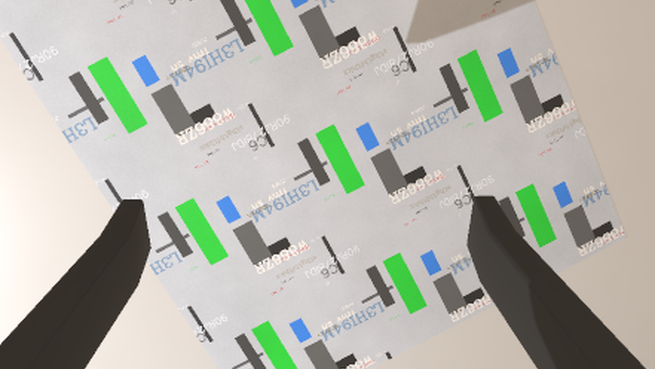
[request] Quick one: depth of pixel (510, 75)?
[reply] 28.5cm
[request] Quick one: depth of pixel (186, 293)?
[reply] 29.8cm
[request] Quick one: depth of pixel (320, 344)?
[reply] 31.6cm
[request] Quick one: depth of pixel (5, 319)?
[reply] 29.1cm
